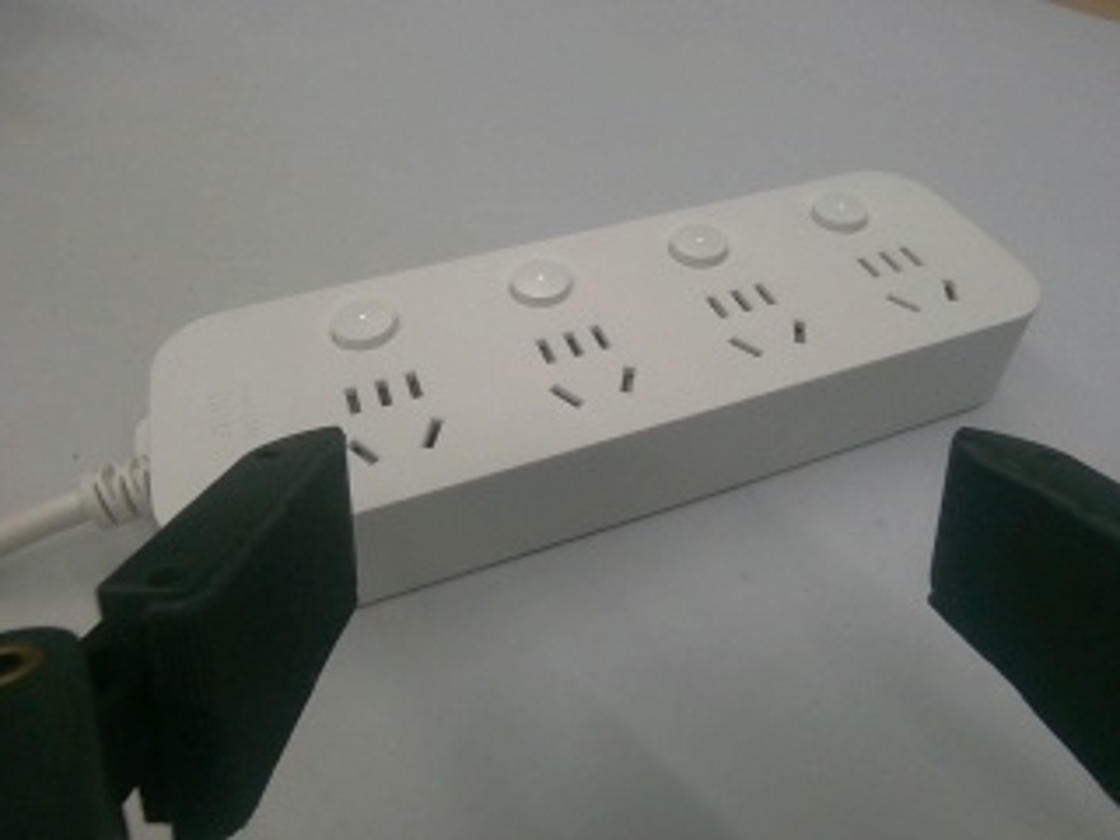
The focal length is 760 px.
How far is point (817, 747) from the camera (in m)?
0.141
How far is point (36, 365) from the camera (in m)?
0.207
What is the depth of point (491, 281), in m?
0.182
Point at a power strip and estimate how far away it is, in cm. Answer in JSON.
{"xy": [572, 379], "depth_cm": 16.0}
